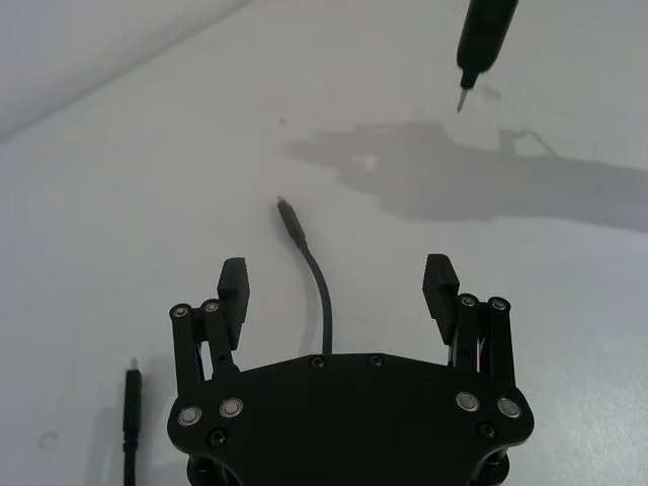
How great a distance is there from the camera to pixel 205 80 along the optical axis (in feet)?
1.160

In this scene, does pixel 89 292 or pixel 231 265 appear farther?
pixel 89 292

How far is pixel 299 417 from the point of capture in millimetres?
93

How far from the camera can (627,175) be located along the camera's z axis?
0.289 meters

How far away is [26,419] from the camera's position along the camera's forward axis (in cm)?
16.7

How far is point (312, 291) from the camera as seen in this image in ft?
0.729

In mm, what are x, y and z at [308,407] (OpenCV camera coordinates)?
(-4, 41, 96)

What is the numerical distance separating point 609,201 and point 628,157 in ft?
0.169

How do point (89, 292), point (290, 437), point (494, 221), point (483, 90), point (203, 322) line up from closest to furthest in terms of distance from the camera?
point (290, 437)
point (203, 322)
point (89, 292)
point (494, 221)
point (483, 90)

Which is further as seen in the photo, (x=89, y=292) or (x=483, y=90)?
(x=483, y=90)

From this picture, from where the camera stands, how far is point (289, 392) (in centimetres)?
10.0

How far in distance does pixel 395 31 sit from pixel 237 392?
0.435 m

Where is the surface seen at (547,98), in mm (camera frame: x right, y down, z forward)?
(191, -119, 341)

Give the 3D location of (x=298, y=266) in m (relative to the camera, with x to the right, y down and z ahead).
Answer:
(-0.016, 0.017, 0.233)

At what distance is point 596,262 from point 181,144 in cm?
29.5

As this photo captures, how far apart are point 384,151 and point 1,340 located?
0.844 ft

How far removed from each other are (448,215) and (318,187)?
89mm

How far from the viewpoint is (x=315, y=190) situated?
273 millimetres

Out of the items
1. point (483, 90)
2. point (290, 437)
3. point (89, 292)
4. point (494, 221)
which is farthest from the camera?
point (483, 90)

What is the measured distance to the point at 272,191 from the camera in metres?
0.269

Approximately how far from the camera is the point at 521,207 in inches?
10.83

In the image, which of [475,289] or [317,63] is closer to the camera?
[475,289]

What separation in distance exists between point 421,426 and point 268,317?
13.1 cm
